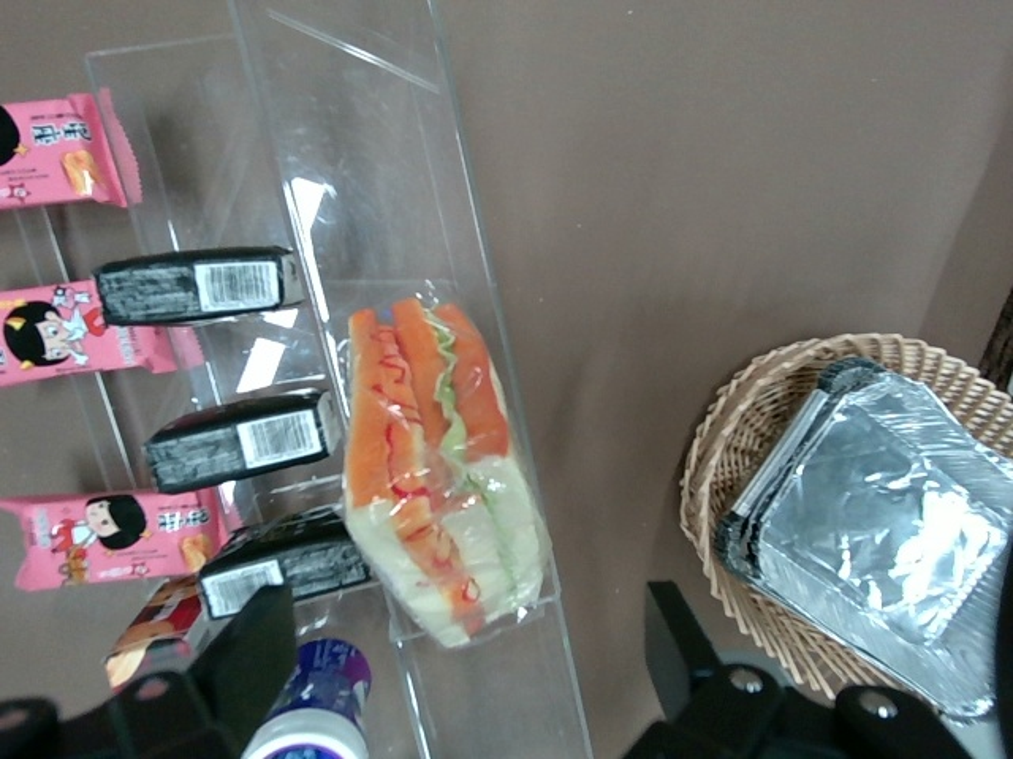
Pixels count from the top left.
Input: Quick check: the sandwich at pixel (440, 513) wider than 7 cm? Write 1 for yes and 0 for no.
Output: 0
